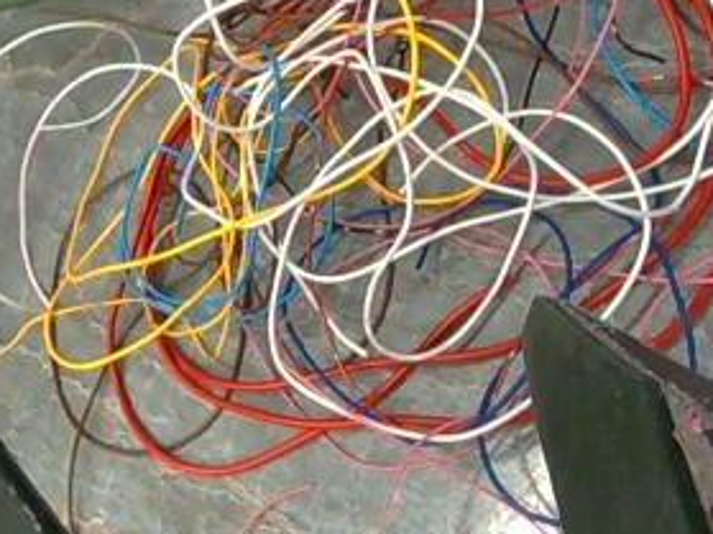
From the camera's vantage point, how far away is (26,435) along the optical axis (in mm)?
404

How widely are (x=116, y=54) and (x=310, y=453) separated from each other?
8.55 inches

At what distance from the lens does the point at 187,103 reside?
38.2 centimetres

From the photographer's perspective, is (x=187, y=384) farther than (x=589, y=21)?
Yes

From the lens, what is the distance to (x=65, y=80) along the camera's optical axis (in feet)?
1.517

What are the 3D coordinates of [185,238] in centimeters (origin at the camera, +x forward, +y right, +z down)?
(39.3, -6.8, -1.1)

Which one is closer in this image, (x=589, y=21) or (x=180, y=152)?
(x=589, y=21)

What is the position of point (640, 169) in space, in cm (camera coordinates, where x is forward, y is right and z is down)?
(31.1, 8.5, -3.0)

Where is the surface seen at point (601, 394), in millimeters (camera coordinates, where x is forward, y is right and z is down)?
(124, 29, 15)

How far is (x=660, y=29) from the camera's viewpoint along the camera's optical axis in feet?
1.069

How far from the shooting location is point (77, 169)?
0.438m

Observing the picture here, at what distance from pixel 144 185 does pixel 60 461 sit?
11.4cm

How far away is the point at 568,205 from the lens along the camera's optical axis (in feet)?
1.057

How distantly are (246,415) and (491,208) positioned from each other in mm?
112

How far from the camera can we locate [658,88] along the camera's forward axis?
0.319 metres

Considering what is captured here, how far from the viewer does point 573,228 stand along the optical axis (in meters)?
0.319

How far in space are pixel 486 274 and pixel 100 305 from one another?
0.544 ft

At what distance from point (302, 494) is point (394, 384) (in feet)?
0.158

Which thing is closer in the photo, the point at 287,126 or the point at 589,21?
the point at 589,21

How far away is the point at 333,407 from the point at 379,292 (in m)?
0.050

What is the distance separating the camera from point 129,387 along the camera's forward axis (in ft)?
1.265
